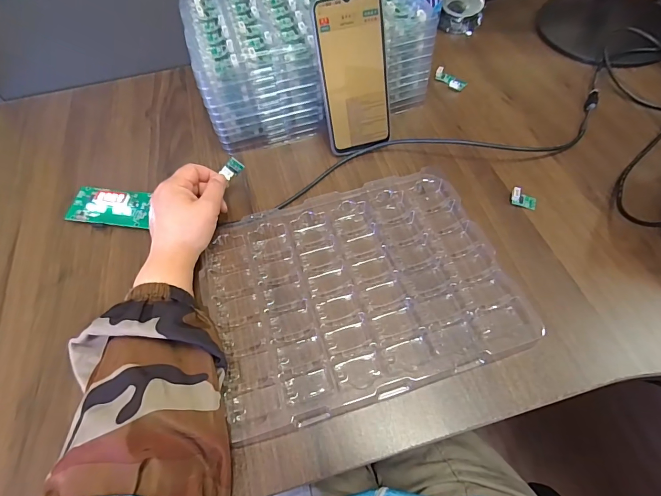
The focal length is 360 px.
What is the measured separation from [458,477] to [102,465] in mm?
387

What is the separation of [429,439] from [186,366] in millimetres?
197

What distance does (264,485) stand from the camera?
27.3cm

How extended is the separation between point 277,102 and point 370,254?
0.743 ft

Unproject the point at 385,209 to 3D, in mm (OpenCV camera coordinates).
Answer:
(61, -43, 401)

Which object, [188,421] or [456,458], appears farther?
[456,458]

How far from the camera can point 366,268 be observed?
36.8cm

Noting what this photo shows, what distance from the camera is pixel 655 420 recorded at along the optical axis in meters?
0.901

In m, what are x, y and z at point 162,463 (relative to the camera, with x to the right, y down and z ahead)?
(-0.111, 0.142, 0.238)

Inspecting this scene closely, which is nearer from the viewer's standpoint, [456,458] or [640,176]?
[640,176]

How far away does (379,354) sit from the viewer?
31.5cm

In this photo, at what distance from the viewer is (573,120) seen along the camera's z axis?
1.477ft

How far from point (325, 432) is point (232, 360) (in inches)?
3.95

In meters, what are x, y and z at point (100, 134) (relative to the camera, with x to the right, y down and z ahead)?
(-0.315, -0.155, 0.492)

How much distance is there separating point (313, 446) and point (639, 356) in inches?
11.33

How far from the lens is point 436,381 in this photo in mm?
307

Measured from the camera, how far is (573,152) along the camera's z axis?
430 mm

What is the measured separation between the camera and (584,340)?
0.319 meters

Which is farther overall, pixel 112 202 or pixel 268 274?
pixel 112 202

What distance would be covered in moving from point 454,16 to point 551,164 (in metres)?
0.308

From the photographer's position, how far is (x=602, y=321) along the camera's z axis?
328mm

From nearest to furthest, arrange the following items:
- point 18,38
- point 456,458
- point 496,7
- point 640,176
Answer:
point 640,176 < point 456,458 < point 18,38 < point 496,7

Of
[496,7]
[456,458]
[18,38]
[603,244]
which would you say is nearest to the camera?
[603,244]
